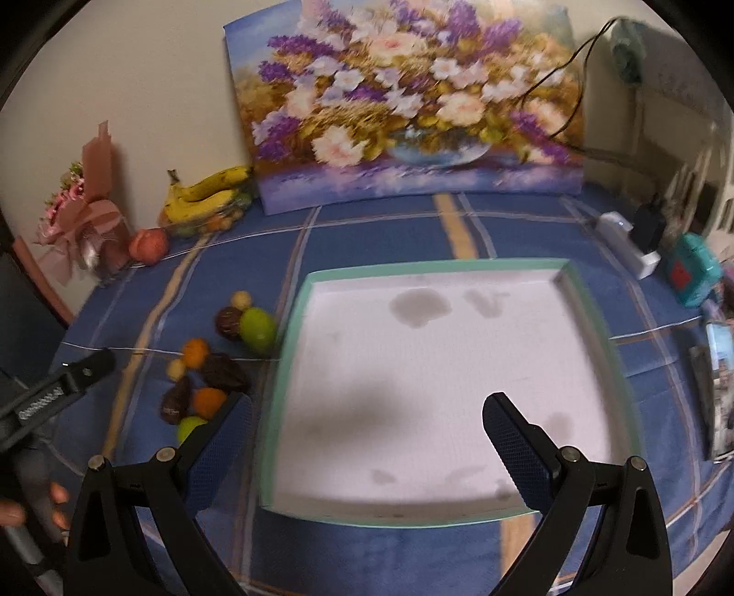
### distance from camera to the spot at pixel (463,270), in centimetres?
Maybe 27.4cm.

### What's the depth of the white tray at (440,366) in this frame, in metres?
The camera is 0.230m from the white tray at (440,366).

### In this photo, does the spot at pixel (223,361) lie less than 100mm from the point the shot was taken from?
No

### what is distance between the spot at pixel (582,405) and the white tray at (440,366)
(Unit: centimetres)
~13.7cm

